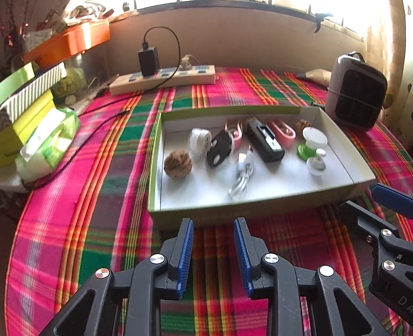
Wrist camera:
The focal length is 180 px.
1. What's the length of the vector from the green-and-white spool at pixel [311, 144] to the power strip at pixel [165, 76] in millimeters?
329 mm
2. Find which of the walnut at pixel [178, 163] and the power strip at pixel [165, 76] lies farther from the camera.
The power strip is further.
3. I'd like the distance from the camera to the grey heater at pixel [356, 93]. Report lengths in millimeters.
215 mm.
